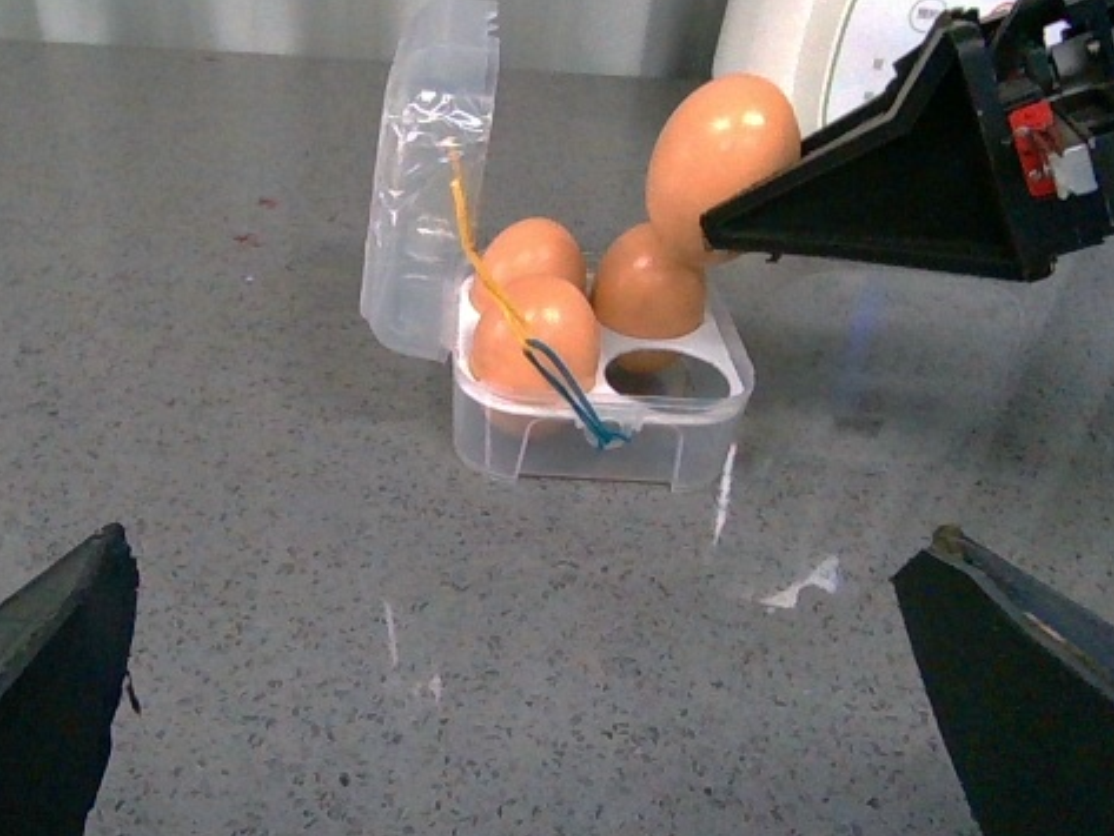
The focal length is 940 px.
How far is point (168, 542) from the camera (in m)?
0.285
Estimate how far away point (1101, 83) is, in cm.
21.0
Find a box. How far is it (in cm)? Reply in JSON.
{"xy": [679, 418], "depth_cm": 29.9}
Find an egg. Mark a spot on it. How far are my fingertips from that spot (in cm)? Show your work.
Where the fingertips would meet: pixel (516, 560), depth ≈ 10.2 cm
Egg: pixel (731, 135), depth ≈ 27.1 cm
Ahead = object depth - fingertip depth = 27.1 - 10.2 = 16.9 cm
Right of the fingertips ≈ 7.7 cm
Down from the fingertips ≈ -8.7 cm
Total distance = sqrt(ahead^2 + right^2 + down^2) = sqrt(16.9^2 + 7.7^2 + (-8.7)^2) = 20.5 cm
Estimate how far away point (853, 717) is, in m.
0.243
